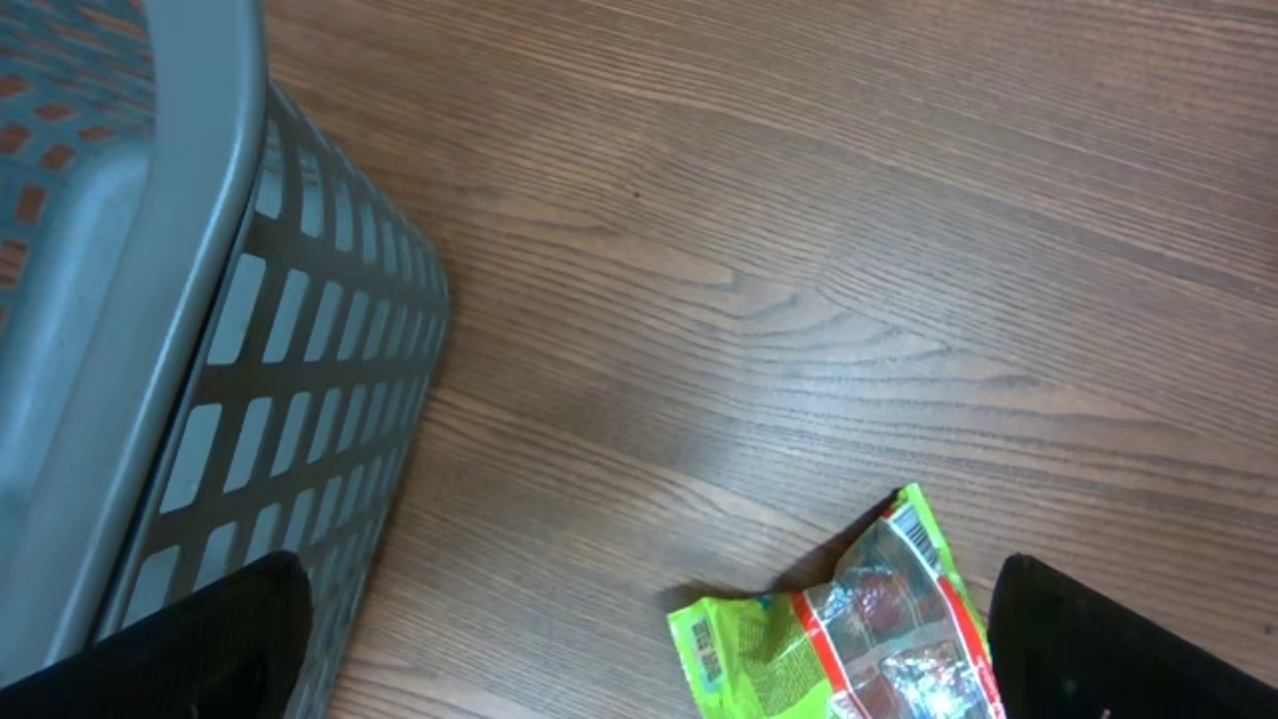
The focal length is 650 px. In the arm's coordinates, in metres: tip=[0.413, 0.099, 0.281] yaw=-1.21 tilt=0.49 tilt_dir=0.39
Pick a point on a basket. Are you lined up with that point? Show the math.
Basket: at (224, 290)
Where the gripper would land: (649, 438)
Gap right in the image ≈ -0.072 m
Gap up in the image ≈ 0.046 m
Image right, in the arm's axes = (cos(yaw), sin(yaw)) = (cos(-1.21), sin(-1.21)) = (0.353, -0.936)
Image up, in the arm's axes = (-sin(yaw), cos(yaw)) = (0.936, 0.353)
Move = gap right * image right + gap up * image up = -0.072 * (0.353, -0.936) + 0.046 * (0.936, 0.353) = (0.018, 0.084) m
Target = tip + move = (0.413, 0.099) + (0.018, 0.084) = (0.431, 0.183) m
Distance to move = sqrt(0.018^2 + 0.084^2) = 0.086 m
Lined up (within 0.02 m)? 0.086 >= 0.02, so no
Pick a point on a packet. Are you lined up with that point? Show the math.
Packet: at (863, 648)
Where the gripper would land: (649, 438)
Gap right in the image ≈ 0.113 m
Gap up in the image ≈ -0.106 m
Image right, in the arm's axes = (cos(yaw), sin(yaw)) = (cos(-1.21), sin(-1.21)) = (0.353, -0.936)
Image up, in the arm's axes = (-sin(yaw), cos(yaw)) = (0.936, 0.353)
Move = gap right * image right + gap up * image up = 0.113 * (0.353, -0.936) + (-0.106) * (0.936, 0.353) = (-0.059, -0.143) m
Target = tip + move = (0.413, 0.099) + (-0.059, -0.143) = (0.354, -0.044) m
Distance to move = sqrt((-0.059)^2 + (-0.143)^2) = 0.155 m
Lined up (within 0.02 m)? 0.155 >= 0.02, so no
